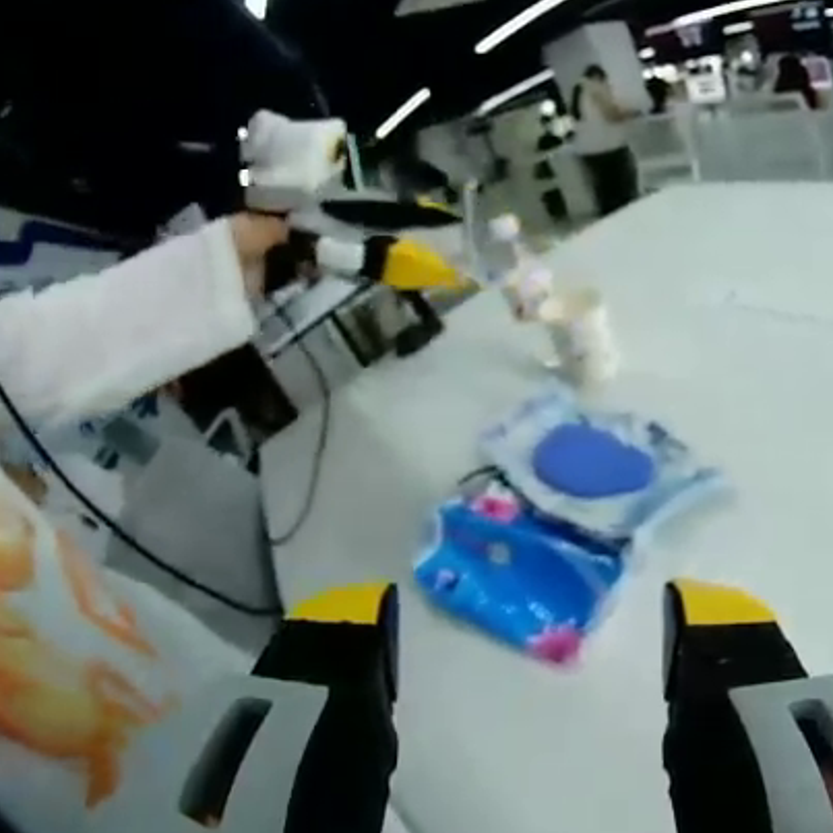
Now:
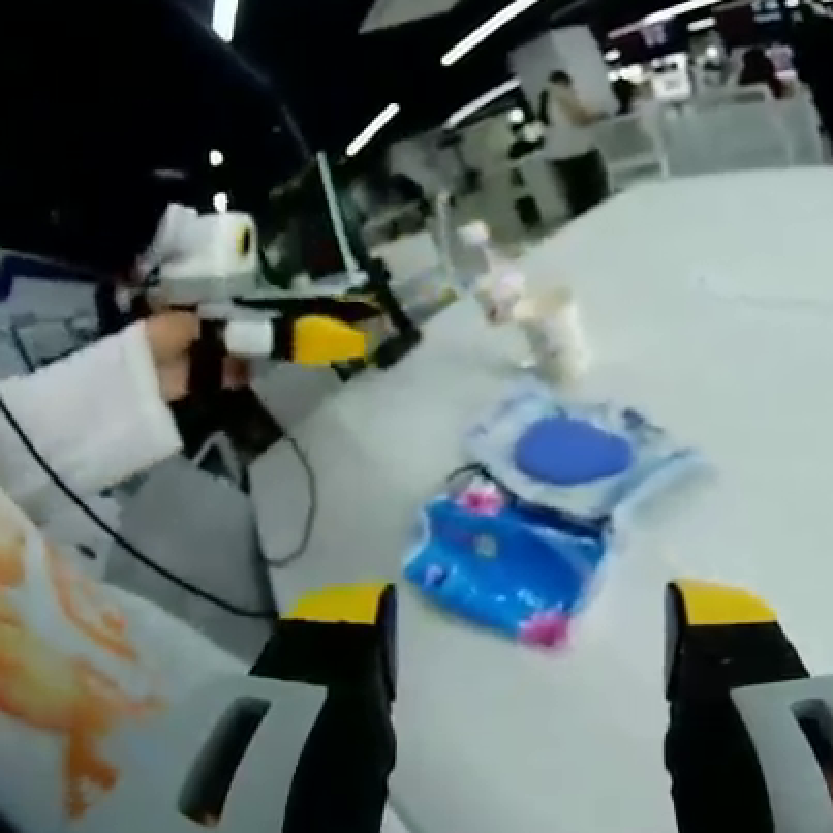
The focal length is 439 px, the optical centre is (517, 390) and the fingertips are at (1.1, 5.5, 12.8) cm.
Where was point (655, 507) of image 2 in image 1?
[676, 528]
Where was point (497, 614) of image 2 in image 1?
[507, 626]
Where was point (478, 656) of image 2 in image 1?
[487, 665]
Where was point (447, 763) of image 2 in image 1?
[451, 769]
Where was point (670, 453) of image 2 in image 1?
[694, 473]
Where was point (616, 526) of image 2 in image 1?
[636, 546]
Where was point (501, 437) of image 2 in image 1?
[520, 440]
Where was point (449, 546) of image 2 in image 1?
[462, 551]
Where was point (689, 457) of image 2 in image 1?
[712, 480]
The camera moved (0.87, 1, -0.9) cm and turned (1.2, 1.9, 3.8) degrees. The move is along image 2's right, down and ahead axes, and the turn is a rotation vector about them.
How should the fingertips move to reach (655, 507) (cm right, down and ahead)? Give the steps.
In image 1: (676, 528)
Lens distortion: too large to triangulate
Depth: about 28.4 cm
Right of the camera: about 9.5 cm
Down from the camera: about 8.1 cm
From the fingertips = (right, down, depth) - fingertips = (9.5, 8.1, 28.4) - (1.1, 5.5, 12.8) = (8.4, 2.6, 15.6) cm
Between the fingers? no
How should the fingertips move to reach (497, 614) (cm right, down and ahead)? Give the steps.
In image 1: (507, 626)
Lens distortion: too large to triangulate
Depth: about 25.1 cm
Right of the camera: about -1.3 cm
Down from the camera: about 14.2 cm
From the fingertips = (right, down, depth) - fingertips = (-1.3, 14.2, 25.1) - (1.1, 5.5, 12.8) = (-2.4, 8.7, 12.3) cm
Between the fingers? no
